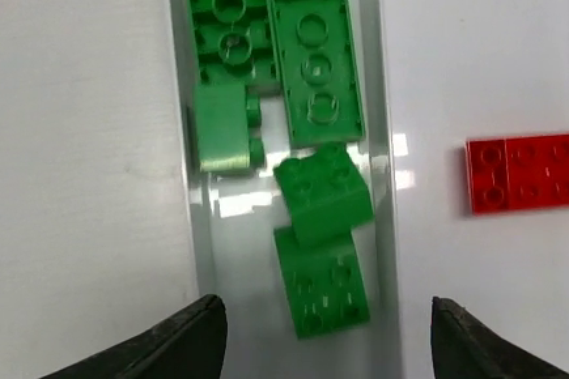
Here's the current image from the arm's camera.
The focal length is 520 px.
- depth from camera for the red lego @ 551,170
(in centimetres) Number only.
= 21.4
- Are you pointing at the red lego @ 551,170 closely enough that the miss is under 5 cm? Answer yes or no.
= No.
